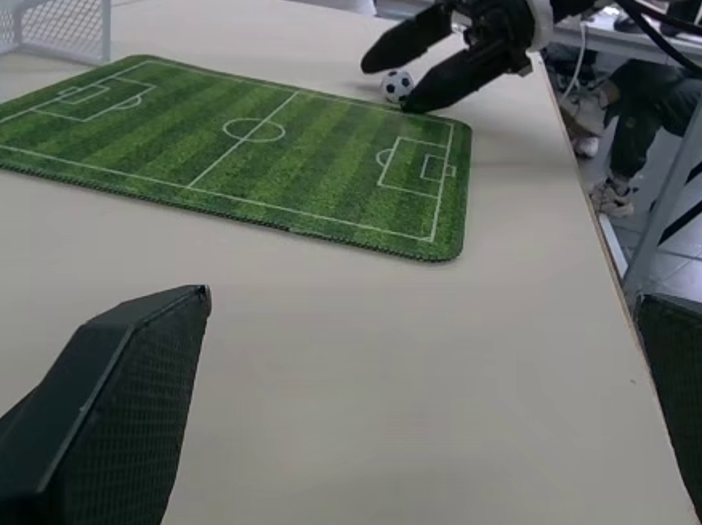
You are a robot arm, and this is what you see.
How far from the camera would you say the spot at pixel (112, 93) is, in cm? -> 35.9 cm
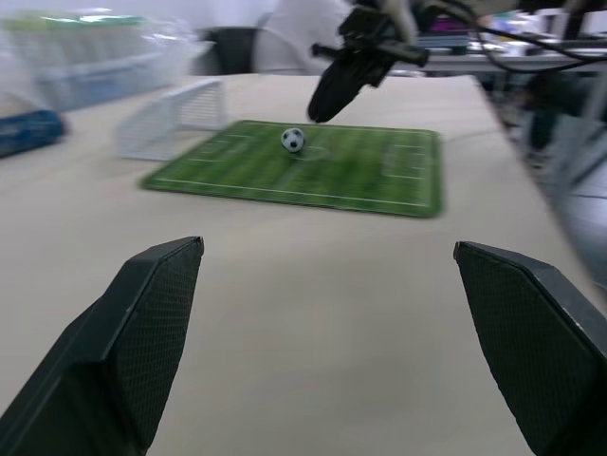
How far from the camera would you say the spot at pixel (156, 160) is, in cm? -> 35.0 cm
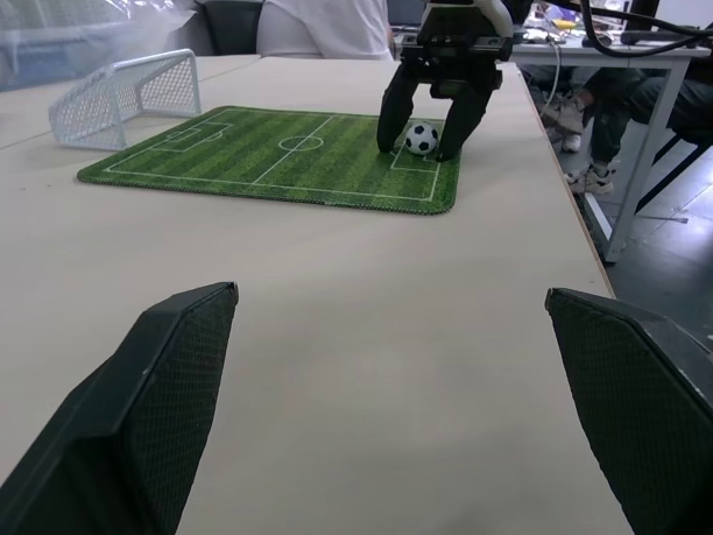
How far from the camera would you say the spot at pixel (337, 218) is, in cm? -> 24.2 cm
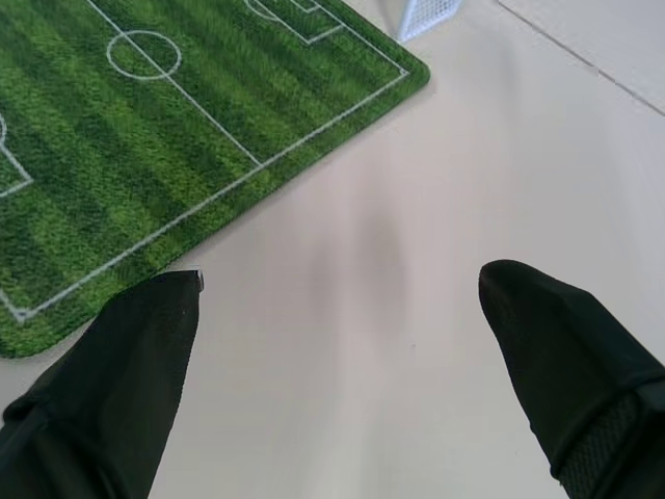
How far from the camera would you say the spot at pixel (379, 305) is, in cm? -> 16.8 cm
